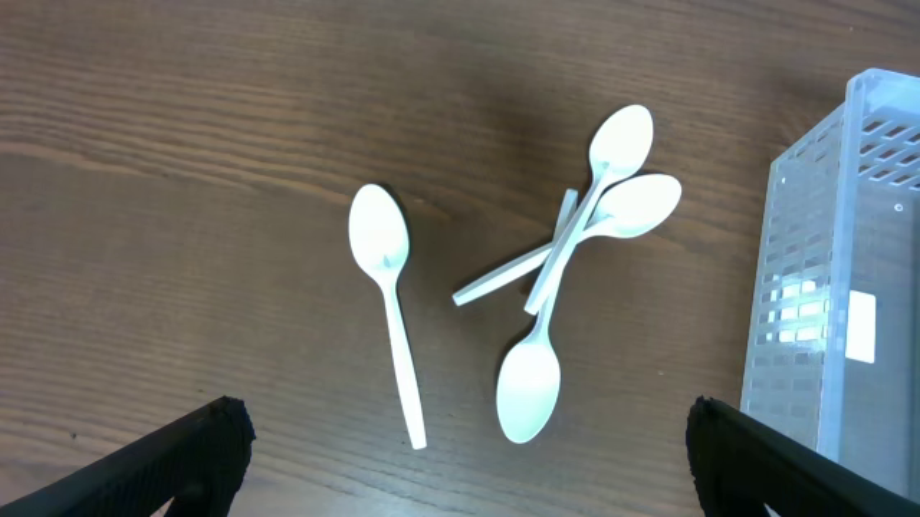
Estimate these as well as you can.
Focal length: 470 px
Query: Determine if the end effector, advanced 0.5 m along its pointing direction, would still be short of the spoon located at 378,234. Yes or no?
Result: no
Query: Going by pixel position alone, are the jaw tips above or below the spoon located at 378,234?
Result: below
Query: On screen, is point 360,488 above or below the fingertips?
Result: below
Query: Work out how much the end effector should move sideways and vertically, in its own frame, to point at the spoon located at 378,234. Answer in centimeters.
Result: left: 5.4 cm; down: 4.6 cm
